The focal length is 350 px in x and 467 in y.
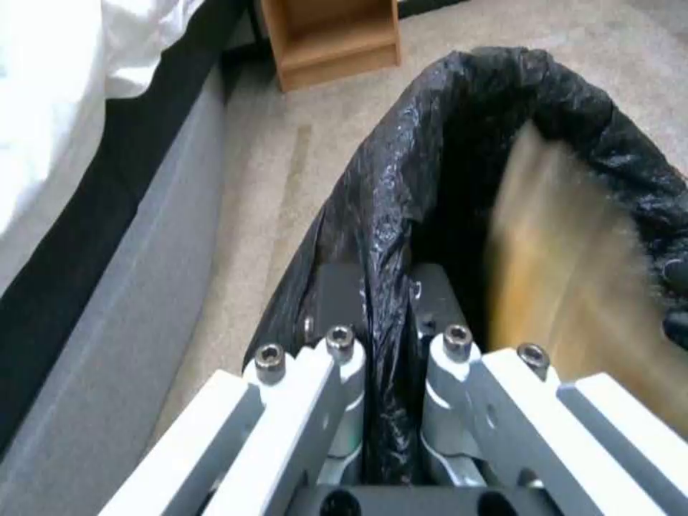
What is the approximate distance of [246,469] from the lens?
0.206 ft

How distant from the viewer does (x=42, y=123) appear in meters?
0.343

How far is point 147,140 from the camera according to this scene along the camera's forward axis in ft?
1.990

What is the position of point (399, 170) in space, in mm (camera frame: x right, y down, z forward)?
(19, -22, 118)

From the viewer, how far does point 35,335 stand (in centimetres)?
38.7

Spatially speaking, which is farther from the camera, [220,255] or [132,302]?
[220,255]

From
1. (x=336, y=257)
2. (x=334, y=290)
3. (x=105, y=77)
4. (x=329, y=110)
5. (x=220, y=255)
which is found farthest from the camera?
(x=329, y=110)

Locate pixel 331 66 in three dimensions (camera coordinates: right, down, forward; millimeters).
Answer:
(-37, -465, 1137)

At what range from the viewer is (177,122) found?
2.325 feet

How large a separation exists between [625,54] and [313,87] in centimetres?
86.6

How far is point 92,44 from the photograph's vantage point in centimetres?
39.9

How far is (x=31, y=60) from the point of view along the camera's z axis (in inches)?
13.25

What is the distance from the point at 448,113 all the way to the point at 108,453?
53.5 centimetres

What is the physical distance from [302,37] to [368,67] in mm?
272

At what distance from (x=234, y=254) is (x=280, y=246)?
0.340 ft

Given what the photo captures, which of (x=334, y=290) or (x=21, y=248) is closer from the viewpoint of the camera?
(x=334, y=290)

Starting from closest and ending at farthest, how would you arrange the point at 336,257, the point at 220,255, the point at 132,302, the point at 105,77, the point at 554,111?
the point at 336,257
the point at 554,111
the point at 105,77
the point at 132,302
the point at 220,255

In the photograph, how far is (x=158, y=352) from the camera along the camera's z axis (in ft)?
1.825

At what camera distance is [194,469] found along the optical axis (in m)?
0.065

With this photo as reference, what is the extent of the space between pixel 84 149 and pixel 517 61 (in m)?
0.464

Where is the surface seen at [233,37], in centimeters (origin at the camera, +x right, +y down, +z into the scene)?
(-43.6, -66.0, 140.0)

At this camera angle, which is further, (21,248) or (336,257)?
(21,248)
